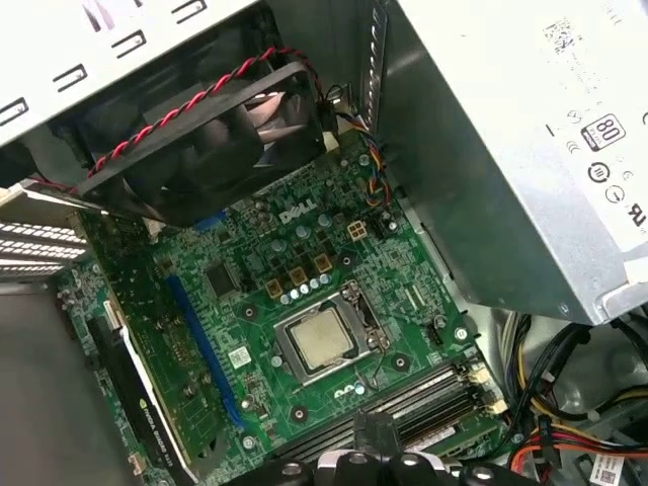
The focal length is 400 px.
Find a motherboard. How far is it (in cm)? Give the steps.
Position in the image: (239, 333)
Edges: (101, 387), (442, 284)
Span in pixels = √((442 - 101)² + (387 - 284)²) = 356 px
Physical span ≈ 24.5 cm
Distance from the camera = focal length · physical span / span in pixels = 400 · 24.5 / 356 = 27.5 cm
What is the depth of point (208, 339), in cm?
27.3
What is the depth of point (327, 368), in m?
0.262
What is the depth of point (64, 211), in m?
0.209
